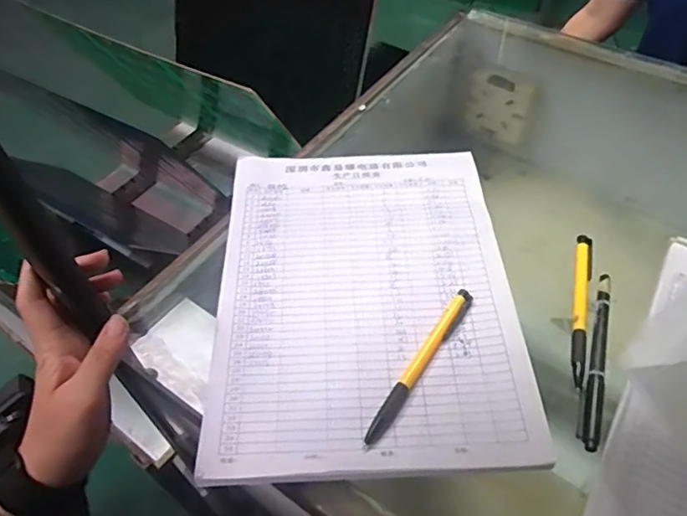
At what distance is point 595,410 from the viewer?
353 mm

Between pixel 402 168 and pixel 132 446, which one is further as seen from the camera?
pixel 132 446

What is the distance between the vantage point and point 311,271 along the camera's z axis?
42.9 cm

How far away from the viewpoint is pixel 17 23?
78.3 centimetres

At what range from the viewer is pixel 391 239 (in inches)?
17.52

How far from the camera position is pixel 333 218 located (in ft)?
1.50

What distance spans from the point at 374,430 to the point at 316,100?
25.34 inches

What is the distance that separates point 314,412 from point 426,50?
46.1cm

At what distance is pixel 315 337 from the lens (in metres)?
0.39

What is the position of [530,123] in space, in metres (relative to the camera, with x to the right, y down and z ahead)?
(0.247, -0.178, 0.728)

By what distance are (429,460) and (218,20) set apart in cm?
80.5

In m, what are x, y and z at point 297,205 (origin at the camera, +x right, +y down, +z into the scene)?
(-0.040, -0.045, 0.474)

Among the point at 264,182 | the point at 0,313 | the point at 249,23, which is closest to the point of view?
the point at 264,182

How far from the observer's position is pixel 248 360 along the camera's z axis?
0.38m

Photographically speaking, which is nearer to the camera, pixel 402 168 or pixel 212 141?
pixel 402 168

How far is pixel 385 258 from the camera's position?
43.3cm

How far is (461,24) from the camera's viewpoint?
26.45 inches

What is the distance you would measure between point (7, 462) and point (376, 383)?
0.812 feet

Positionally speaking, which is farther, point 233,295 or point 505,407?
point 233,295

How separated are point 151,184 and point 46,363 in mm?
604

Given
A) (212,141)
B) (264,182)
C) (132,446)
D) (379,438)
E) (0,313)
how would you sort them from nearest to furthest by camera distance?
1. (379,438)
2. (264,182)
3. (132,446)
4. (0,313)
5. (212,141)

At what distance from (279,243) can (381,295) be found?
97 mm

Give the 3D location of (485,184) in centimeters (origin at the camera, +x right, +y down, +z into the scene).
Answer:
(20.2, -10.4, 78.1)
